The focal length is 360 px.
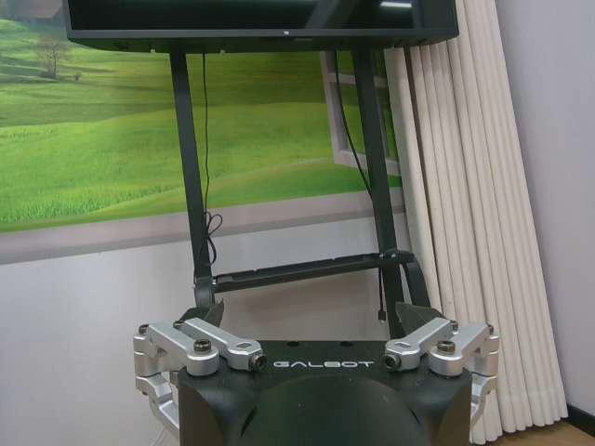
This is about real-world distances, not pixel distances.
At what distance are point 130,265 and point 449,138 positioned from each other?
987mm

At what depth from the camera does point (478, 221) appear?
1.06 m

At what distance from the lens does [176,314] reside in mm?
1042

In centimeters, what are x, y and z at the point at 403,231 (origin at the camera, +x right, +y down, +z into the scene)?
(35.4, 1.9, 116.1)

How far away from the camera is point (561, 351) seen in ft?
3.57

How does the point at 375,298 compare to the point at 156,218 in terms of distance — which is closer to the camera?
the point at 156,218

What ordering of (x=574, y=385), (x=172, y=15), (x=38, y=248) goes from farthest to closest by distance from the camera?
(x=574, y=385) → (x=38, y=248) → (x=172, y=15)

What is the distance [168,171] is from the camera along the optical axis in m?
1.05

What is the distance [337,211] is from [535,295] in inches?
25.33

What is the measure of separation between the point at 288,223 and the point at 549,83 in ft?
2.75

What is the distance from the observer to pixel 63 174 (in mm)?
1004

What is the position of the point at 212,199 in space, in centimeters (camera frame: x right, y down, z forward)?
(-23.7, -7.8, 107.2)

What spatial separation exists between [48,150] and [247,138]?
1.808 ft

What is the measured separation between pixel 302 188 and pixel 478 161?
20.65 inches

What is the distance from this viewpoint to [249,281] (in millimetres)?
783

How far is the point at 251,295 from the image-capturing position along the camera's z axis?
42.46 inches

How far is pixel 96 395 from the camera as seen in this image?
1.00 meters

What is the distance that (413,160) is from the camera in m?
1.05

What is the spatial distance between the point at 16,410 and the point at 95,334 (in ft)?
0.89

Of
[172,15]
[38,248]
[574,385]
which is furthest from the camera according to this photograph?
[574,385]

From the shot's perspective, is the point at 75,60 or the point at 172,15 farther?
the point at 75,60

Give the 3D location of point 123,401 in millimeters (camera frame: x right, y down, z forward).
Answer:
(-475, 494, 1011)
